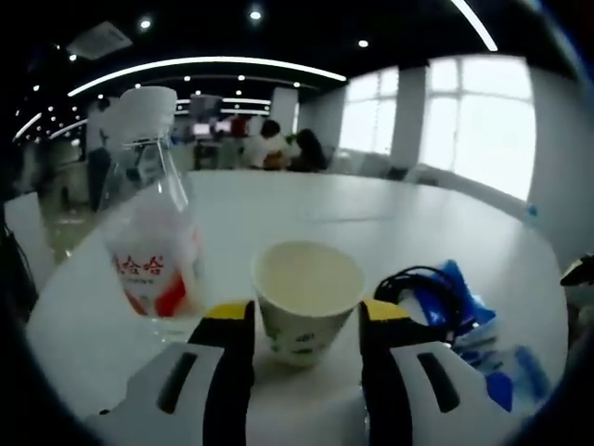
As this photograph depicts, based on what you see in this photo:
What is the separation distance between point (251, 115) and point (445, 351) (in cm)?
600.9

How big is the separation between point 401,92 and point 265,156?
8.433 ft

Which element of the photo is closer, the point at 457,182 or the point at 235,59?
the point at 457,182

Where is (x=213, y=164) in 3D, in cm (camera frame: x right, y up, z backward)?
(-155.8, 91.0, -299.3)

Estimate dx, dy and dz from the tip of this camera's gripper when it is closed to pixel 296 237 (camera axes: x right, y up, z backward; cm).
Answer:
(-1.2, 2.0, -20.0)

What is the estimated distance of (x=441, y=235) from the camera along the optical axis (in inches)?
15.88

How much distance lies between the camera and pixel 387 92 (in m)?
2.892

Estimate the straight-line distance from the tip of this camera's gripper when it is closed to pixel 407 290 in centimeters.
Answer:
16.2

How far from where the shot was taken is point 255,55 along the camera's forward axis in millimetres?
3049

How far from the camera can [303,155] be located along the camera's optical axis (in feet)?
8.227

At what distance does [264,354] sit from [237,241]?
0.634 feet

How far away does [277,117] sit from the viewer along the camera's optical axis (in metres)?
5.123

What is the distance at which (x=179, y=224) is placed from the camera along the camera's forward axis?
0.079m

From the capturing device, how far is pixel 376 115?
3278 millimetres

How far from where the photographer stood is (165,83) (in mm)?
3073

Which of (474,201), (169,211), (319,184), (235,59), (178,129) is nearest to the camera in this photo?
(169,211)

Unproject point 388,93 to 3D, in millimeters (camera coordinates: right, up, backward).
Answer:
(1541, 2319, -2880)

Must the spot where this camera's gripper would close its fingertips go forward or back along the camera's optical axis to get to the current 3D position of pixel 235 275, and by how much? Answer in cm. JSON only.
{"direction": "forward", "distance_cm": 9.0}

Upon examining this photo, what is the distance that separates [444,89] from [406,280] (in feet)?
10.404

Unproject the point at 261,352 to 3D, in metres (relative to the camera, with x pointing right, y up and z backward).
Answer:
(-0.035, -0.105, -0.127)

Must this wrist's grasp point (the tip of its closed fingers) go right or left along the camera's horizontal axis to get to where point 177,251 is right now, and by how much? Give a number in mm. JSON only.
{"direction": "left", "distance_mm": 56}

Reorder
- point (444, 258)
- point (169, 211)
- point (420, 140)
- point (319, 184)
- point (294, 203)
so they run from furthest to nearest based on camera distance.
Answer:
point (420, 140), point (319, 184), point (294, 203), point (444, 258), point (169, 211)

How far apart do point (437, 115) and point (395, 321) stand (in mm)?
3177

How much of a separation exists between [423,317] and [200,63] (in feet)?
17.304

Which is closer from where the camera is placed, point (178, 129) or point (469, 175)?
point (469, 175)

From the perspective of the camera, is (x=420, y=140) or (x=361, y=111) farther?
(x=361, y=111)

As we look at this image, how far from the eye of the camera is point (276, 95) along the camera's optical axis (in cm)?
486.5
